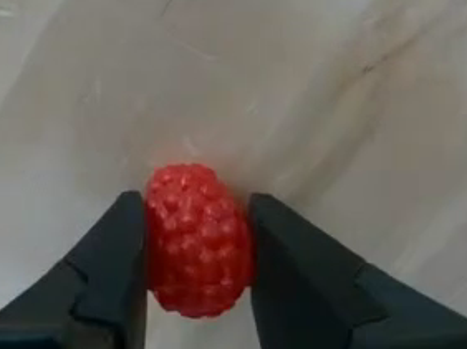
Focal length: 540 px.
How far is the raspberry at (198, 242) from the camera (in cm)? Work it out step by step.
Real span: about 2.7 cm
Endpoints: (195, 164), (202, 316)
Span in the image = sqrt((202 - 195)^2 + (316 - 164)^2) = 152 px
Distance from the camera = focal length * real span / span in the image = 540 * 2.7 / 152 = 9.6 cm
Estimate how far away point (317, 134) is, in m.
0.102
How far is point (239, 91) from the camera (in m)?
0.101
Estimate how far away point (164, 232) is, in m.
0.095
